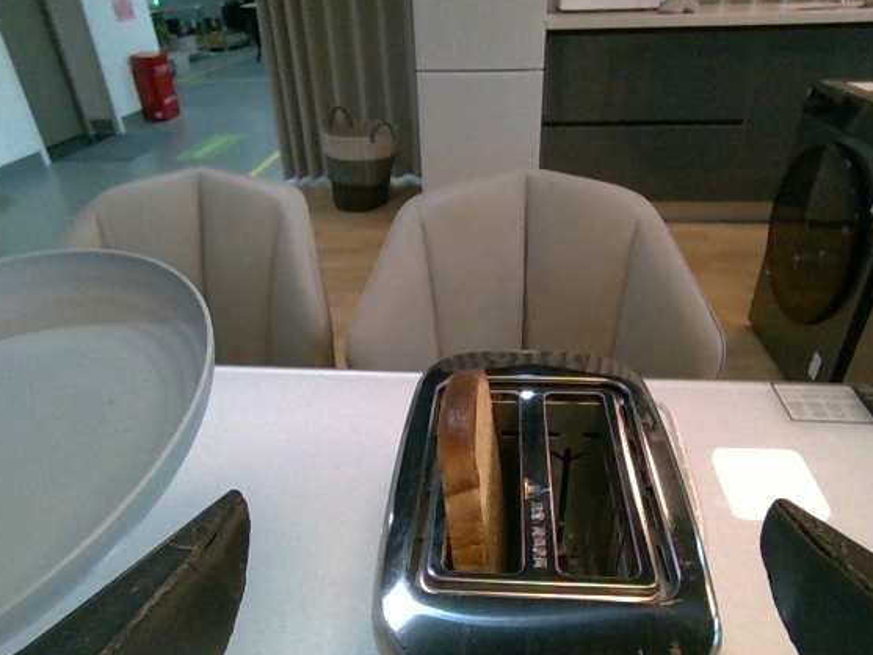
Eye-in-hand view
> Is the chrome toaster at (547, 622) within a radius of 300 mm around the gripper fingertips?
A: Yes
B: No
A
> Does the TCP fall short of the bread at (469, 466) after 300 mm along its heading?
A: No
B: Yes
A
> How far in front of the end effector tip, along its axis, is the plate at (46, 401)?
A: 127 mm
B: 240 mm
C: 67 mm
A
> distance left right from fingers to the plate at (46, 401)?
A: left: 166 mm
B: right: 166 mm
A
